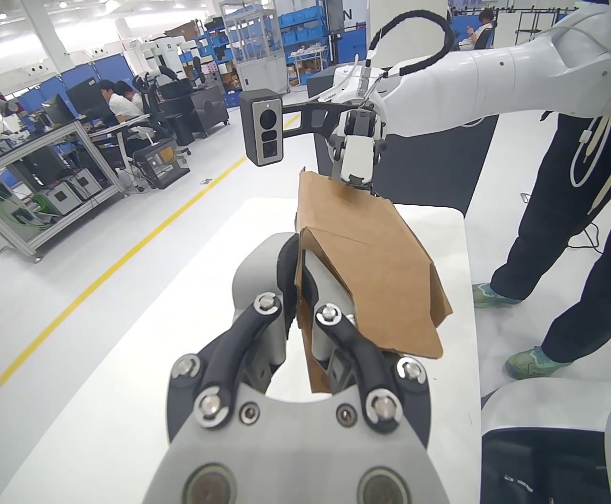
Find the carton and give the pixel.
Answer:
(377, 258)

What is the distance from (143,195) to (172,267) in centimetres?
157.9

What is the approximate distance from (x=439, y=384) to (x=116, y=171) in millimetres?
3671

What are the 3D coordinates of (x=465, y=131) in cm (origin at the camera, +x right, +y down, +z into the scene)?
(63.9, -47.0, 82.9)

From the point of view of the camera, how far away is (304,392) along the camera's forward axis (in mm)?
319

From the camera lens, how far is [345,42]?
553.9cm

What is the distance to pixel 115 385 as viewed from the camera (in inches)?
14.68

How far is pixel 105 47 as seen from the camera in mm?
4646

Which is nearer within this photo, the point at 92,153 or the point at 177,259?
the point at 177,259

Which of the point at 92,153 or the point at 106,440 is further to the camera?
the point at 92,153

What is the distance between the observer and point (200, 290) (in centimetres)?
49.5

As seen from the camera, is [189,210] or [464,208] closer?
[464,208]

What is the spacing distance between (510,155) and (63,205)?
166.93 inches

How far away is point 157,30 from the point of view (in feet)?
16.781

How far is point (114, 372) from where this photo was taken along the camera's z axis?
38.9cm

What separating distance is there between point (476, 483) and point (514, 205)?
1.866 m

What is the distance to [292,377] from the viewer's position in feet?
1.107

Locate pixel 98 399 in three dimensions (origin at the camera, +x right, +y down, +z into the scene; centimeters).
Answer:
(-33.9, 24.6, 35.9)
